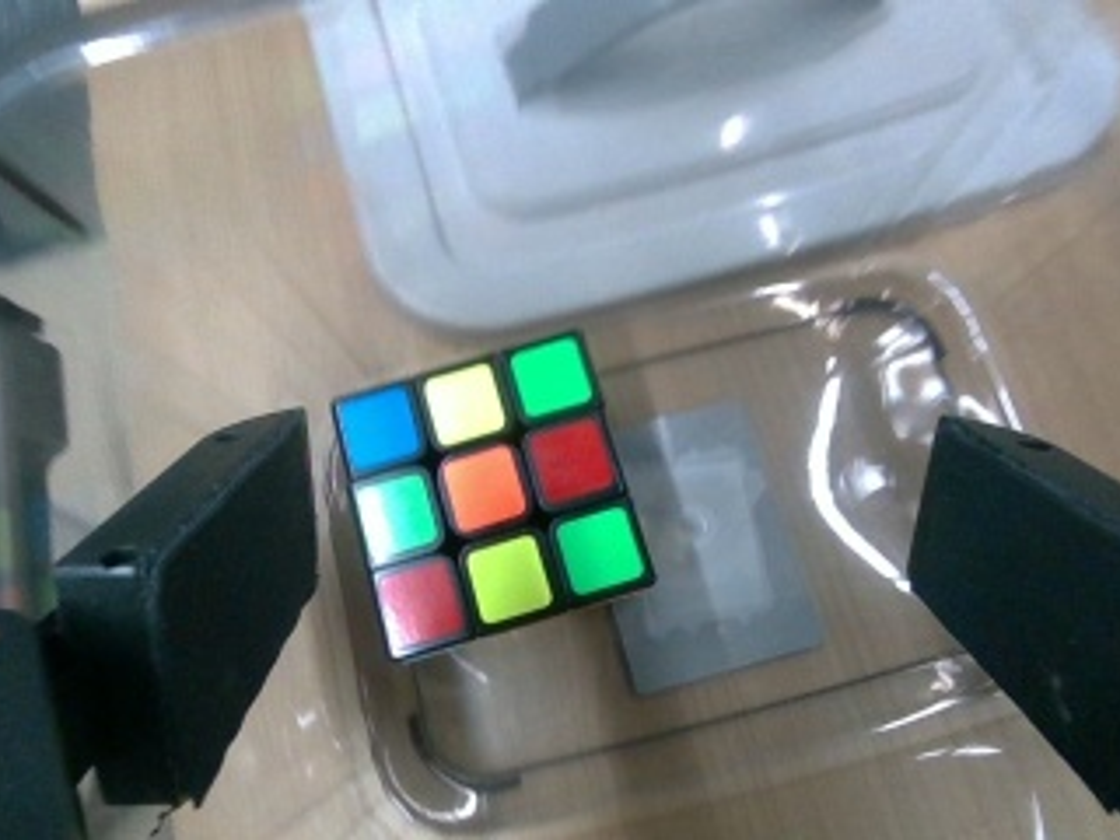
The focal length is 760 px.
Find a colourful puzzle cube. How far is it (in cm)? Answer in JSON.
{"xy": [495, 516], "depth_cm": 15.3}
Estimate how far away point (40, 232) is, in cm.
24.2
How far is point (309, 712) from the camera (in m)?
0.20
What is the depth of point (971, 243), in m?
0.23
